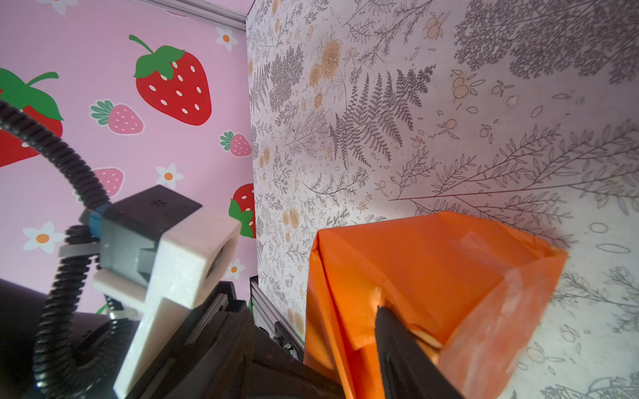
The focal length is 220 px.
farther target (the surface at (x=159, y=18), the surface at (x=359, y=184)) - the surface at (x=159, y=18)
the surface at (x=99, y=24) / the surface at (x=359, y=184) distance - 67.8 cm
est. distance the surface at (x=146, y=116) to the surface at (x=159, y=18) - 23.2 cm
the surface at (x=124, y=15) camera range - 52.4 cm
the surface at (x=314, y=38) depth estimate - 35.2 cm
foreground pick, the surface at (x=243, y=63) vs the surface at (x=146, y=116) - the surface at (x=146, y=116)
